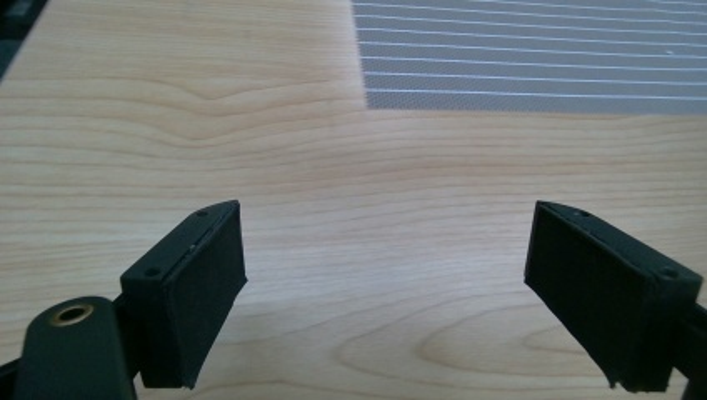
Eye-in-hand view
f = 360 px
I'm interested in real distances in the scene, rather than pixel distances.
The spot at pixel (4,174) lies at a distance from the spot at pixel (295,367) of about 137 mm.
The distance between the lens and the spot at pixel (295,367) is 118 mm.
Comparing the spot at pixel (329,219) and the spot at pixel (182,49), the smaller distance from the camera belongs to the spot at pixel (329,219).
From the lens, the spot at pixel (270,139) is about 164 mm away.
